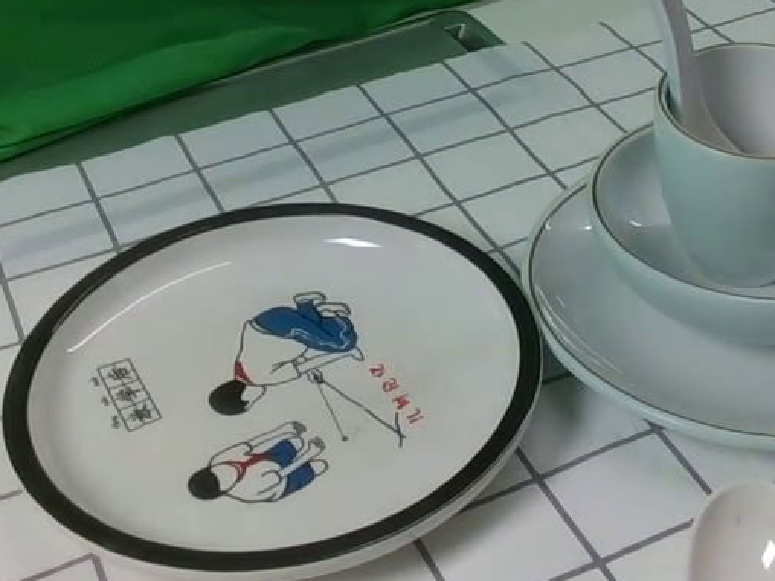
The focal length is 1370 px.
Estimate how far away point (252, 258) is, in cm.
56.4
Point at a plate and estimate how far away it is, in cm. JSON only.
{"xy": [269, 398], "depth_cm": 50.2}
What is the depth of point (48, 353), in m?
0.508
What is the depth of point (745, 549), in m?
0.421
